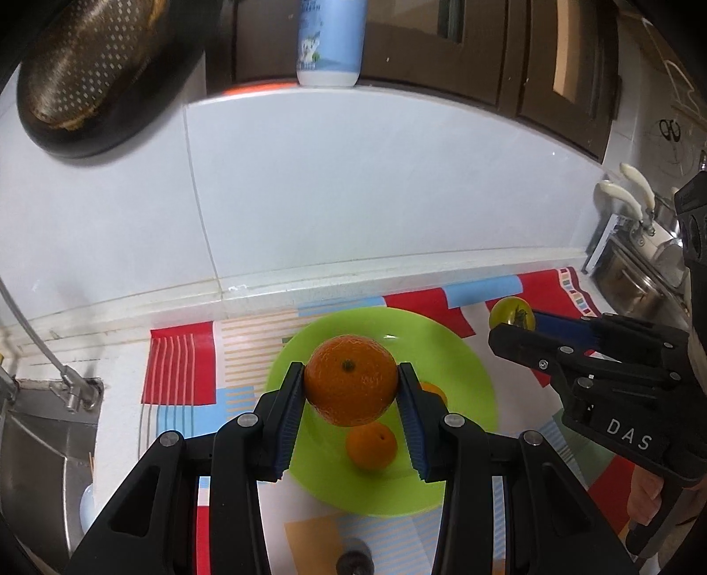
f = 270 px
the point at <265, 124> depth beyond the tomato located at <513, 312> ... 54 millimetres.
the point at <372, 126> depth beyond the point at <333, 517> ... 42 millimetres.
the point at <521, 114> depth beyond the point at <351, 166> ... 45 millimetres.
the point at <245, 245> depth beyond the point at <420, 501> ... 93 millimetres.
the green plate located at <464, 367> camera distance ... 259 millimetres.
straight-line distance the point at <265, 124> to the tomato located at <513, 312> ... 225 millimetres.
